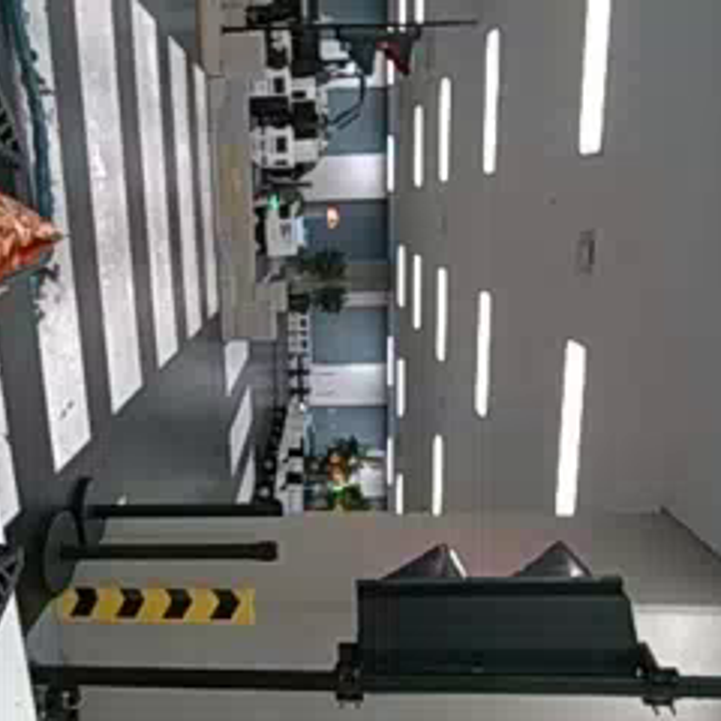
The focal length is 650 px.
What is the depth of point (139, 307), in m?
3.851
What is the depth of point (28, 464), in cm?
239.6
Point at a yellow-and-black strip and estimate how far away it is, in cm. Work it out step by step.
Position in the image: (154, 608)
Opposite edges: (55, 605), (253, 605)
Span in pixels = 253 − 55 = 198 px
Actual span ≈ 78.6 cm
Depth = focal length × actual span / span in pixels = 650 × 78.6 / 198 = 258.0 cm
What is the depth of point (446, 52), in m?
8.108
